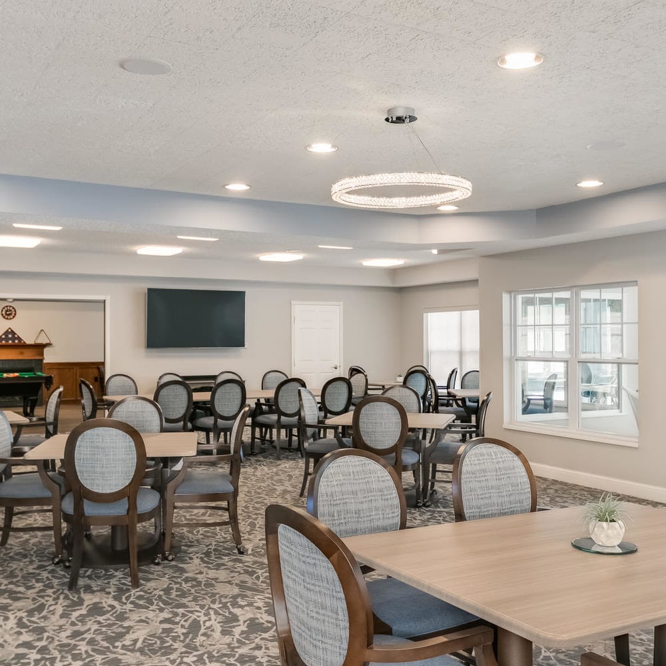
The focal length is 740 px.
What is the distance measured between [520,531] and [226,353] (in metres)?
9.45

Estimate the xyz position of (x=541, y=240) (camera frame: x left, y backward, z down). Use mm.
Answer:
(-2024, -7164, -901)

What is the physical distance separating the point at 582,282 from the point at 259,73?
486 centimetres

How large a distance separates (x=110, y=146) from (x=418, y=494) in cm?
366

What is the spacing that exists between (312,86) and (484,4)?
1.09 meters

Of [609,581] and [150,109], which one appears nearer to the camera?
[609,581]

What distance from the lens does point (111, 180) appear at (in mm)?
5773

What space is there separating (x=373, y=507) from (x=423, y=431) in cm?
366

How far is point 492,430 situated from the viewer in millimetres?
8453

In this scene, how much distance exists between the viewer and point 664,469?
21.4ft

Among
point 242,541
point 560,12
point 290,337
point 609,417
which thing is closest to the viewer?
point 560,12

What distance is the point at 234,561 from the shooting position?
4695 millimetres

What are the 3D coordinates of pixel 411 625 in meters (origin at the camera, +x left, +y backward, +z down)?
(-0.26, -2.47, 0.98)

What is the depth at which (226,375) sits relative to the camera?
11266 millimetres

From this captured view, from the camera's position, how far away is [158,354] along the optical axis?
1136cm

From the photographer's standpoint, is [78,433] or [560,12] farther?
[78,433]

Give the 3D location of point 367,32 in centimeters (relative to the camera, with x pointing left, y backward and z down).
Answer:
(-14, -292, -119)

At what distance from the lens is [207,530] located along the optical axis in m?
5.48

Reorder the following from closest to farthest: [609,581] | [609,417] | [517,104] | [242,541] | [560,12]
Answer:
1. [609,581]
2. [560,12]
3. [517,104]
4. [242,541]
5. [609,417]

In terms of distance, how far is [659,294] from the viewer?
258 inches

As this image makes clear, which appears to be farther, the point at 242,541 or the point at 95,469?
the point at 242,541

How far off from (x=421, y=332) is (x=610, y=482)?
6.23 metres

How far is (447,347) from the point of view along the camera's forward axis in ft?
41.5
